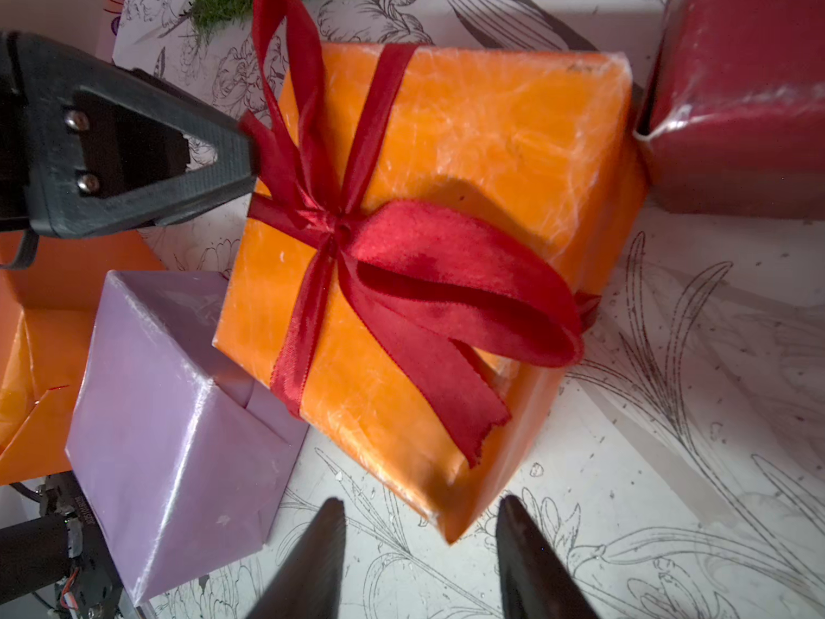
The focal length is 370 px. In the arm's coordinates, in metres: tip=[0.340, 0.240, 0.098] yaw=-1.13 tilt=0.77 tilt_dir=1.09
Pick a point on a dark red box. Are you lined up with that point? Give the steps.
Dark red box: at (794, 119)
Spot straight below the gripper: (442, 504)
Offset right in the image ≈ 0.082 m
Offset up in the image ≈ 0.084 m
Image right, in the arm's axes = (cos(yaw), sin(yaw)) = (cos(-1.13), sin(-1.13)) = (0.427, -0.904)
Image up, in the arm's axes = (-sin(yaw), cos(yaw)) = (0.904, 0.427)
Move = offset right × image right + offset up × image up = 0.082 × (0.427, -0.904) + 0.084 × (0.904, 0.427) = (0.111, -0.038) m
Goal = tip + move = (0.340, 0.240) + (0.111, -0.038) = (0.451, 0.202) m
Distance to move = √(0.111² + (-0.038)²) = 0.117 m
Lined up (within 0.02 m)? 0.117 ≥ 0.02, so no
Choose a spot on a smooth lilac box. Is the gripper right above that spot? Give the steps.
Smooth lilac box: at (183, 445)
Spot straight below the gripper: (442, 504)
Offset right in the image ≈ -0.141 m
Offset up in the image ≈ -0.001 m
Image right, in the arm's axes = (cos(yaw), sin(yaw)) = (cos(-1.13), sin(-1.13)) = (0.427, -0.904)
Image up, in the arm's axes = (-sin(yaw), cos(yaw)) = (0.904, 0.427)
Move = offset right × image right + offset up × image up = -0.141 × (0.427, -0.904) + (-0.001) × (0.904, 0.427) = (-0.061, 0.127) m
Goal = tip + move = (0.340, 0.240) + (-0.061, 0.127) = (0.279, 0.367) m
Distance to move = √((-0.061)² + 0.127²) = 0.141 m
Lined up (within 0.02 m)? 0.141 ≥ 0.02, so no
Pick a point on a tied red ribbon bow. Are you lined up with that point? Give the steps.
Tied red ribbon bow: at (447, 289)
Spot straight below the gripper: (442, 504)
Offset right in the image ≈ 0.008 m
Offset up in the image ≈ 0.056 m
Image right, in the arm's axes = (cos(yaw), sin(yaw)) = (cos(-1.13), sin(-1.13)) = (0.427, -0.904)
Image up, in the arm's axes = (-sin(yaw), cos(yaw)) = (0.904, 0.427)
Move = offset right × image right + offset up × image up = 0.008 × (0.427, -0.904) + 0.056 × (0.904, 0.427) = (0.054, 0.017) m
Goal = tip + move = (0.340, 0.240) + (0.054, 0.017) = (0.394, 0.257) m
Distance to move = √(0.054² + 0.017²) = 0.057 m
Lined up (within 0.02 m)? 0.057 ≥ 0.02, so no
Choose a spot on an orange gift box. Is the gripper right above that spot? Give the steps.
Orange gift box: at (20, 314)
Spot straight below the gripper: (442, 504)
Offset right in the image ≈ -0.269 m
Offset up in the image ≈ 0.063 m
Image right, in the arm's axes = (cos(yaw), sin(yaw)) = (cos(-1.13), sin(-1.13)) = (0.427, -0.904)
Image up, in the arm's axes = (-sin(yaw), cos(yaw)) = (0.904, 0.427)
Move = offset right × image right + offset up × image up = -0.269 × (0.427, -0.904) + 0.063 × (0.904, 0.427) = (-0.058, 0.270) m
Goal = tip + move = (0.340, 0.240) + (-0.058, 0.270) = (0.282, 0.510) m
Distance to move = √((-0.058)² + 0.270²) = 0.276 m
Lined up (within 0.02 m)? 0.276 ≥ 0.02, so no
